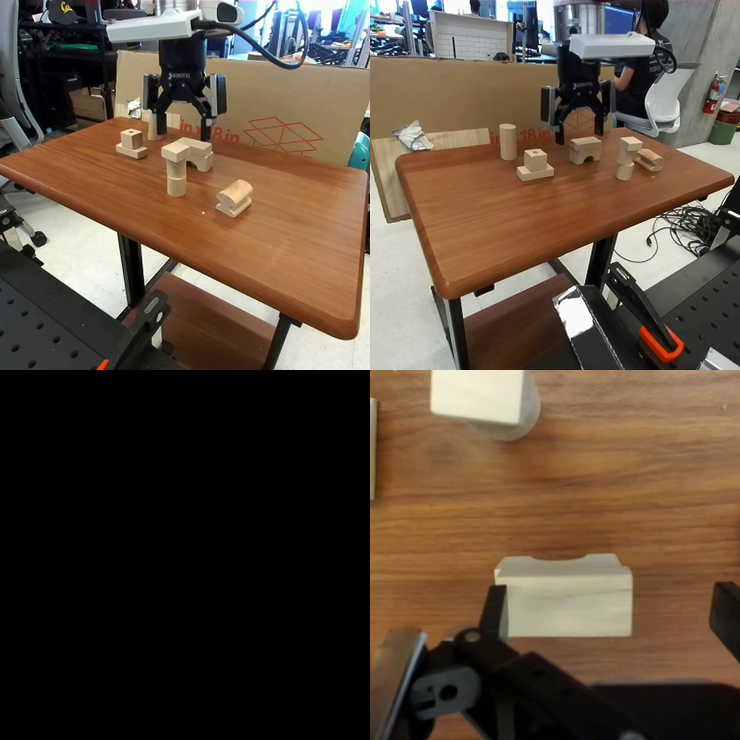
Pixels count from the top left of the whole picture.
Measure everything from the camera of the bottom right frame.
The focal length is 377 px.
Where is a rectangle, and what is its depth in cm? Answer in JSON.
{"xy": [570, 608], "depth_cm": 17.3}
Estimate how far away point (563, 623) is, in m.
0.174
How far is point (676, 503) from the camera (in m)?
0.197
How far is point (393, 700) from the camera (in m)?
0.087
